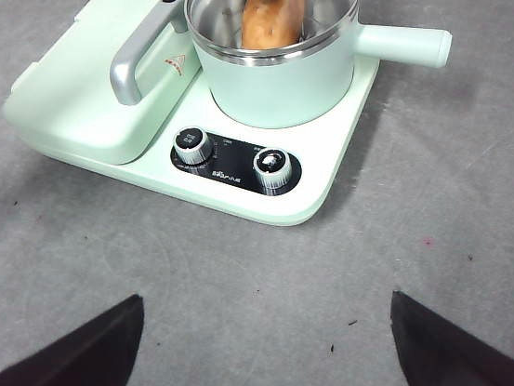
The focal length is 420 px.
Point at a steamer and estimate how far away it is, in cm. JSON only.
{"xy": [278, 83], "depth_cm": 36.4}
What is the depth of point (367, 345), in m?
0.354
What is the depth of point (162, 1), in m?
0.427
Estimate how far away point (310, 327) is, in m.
0.368
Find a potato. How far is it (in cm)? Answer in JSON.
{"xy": [264, 22], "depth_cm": 38.0}
